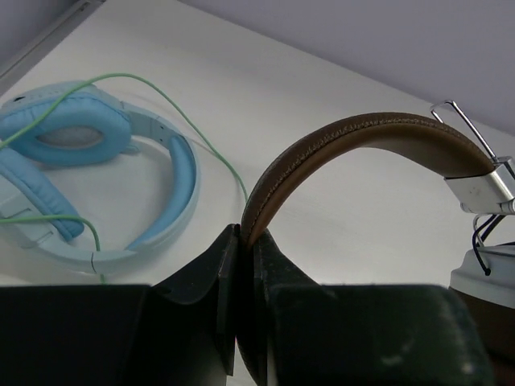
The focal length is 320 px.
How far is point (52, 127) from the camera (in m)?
0.300
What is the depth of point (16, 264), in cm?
29.6
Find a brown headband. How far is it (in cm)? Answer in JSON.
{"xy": [426, 141], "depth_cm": 13.8}
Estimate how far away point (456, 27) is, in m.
0.489
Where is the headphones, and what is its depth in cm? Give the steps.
Position in the image: (90, 126)
Opposite edges: (100, 90), (100, 272)
Size in the image = 272 − 90 = 182 px
Real size ≈ 17.9 cm
Depth = focal length × real size ÷ size in the image = 320 × 17.9 ÷ 182 = 31.5 cm
